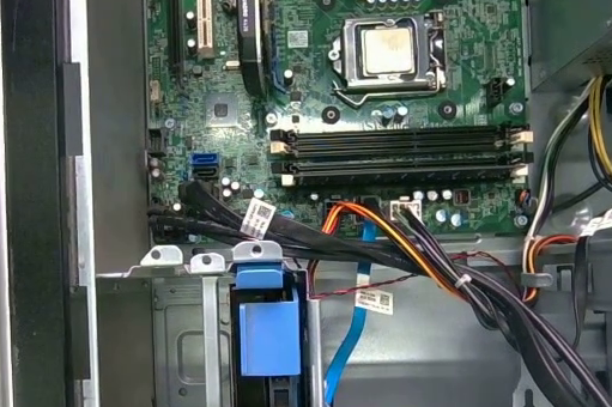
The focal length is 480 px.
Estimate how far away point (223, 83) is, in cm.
31.3
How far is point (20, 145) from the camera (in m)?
0.16
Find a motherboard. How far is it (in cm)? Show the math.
Location: (303, 95)
Endpoints: (149, 107), (526, 107)
Size in the image = 526 - 149 = 377 px
Real size ≈ 24.5 cm
Distance from the camera = focal length * real size / size in the image = 480 * 24.5 / 377 = 31.2 cm
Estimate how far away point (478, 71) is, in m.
0.31
